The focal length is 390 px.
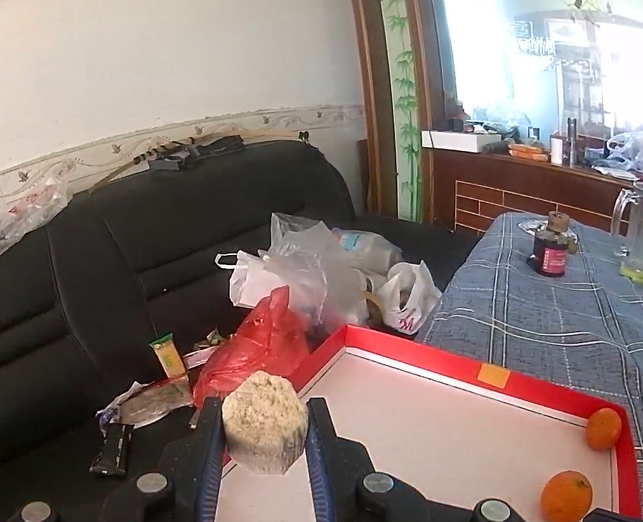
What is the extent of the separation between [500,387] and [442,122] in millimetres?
1319

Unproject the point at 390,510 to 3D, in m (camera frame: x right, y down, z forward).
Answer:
(0.015, 0.048, 0.065)

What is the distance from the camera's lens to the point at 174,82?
1.135 m

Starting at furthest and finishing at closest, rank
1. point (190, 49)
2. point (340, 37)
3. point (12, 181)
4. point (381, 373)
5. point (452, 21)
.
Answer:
point (340, 37) → point (452, 21) → point (190, 49) → point (12, 181) → point (381, 373)

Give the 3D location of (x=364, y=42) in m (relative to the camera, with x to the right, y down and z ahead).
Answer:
(0.199, -0.875, 1.392)

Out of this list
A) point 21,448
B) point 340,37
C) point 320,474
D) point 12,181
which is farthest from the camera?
point 340,37

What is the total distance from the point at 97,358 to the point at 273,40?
1.313m

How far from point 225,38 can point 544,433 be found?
1.454m

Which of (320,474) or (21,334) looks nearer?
(320,474)

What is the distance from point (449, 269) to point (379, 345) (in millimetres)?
831

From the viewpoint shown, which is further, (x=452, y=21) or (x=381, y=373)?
(x=452, y=21)

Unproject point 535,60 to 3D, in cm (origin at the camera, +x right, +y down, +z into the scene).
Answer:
(80.4, -74.8, 114.5)

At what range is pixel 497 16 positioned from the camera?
46.43 inches

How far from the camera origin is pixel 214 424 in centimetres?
9.6

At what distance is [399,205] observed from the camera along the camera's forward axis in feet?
5.601

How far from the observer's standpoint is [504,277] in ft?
1.618

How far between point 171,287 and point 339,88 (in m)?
1.249

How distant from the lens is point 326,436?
9.3 cm

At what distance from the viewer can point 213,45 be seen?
1207 mm

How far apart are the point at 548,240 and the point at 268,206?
85.2 centimetres

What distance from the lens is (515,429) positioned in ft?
0.817

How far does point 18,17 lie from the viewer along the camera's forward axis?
702 millimetres

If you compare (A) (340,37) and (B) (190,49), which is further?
(A) (340,37)
